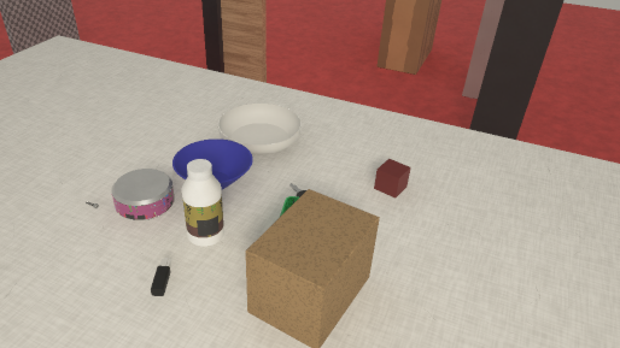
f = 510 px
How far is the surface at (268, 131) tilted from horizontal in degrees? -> approximately 0 deg
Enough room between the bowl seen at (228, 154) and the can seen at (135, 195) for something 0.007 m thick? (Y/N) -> Y
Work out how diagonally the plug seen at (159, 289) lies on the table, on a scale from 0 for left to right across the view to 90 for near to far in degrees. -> approximately 89 deg
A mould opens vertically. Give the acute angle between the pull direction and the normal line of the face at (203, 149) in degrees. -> approximately 50 deg
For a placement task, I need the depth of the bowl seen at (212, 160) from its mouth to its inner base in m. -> approximately 0.038 m
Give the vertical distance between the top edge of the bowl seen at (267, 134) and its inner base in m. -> approximately 0.030 m
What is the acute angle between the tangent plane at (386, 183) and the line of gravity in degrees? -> approximately 0 deg
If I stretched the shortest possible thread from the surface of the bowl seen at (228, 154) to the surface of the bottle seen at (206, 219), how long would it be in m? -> approximately 0.030 m
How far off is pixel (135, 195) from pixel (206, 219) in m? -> approximately 0.122 m
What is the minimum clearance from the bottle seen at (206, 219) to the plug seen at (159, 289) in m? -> approximately 0.044 m
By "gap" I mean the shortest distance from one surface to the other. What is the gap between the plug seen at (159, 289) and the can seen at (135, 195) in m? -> approximately 0.088 m
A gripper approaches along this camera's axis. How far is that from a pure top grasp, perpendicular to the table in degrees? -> approximately 54 deg
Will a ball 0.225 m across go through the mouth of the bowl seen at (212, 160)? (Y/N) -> N
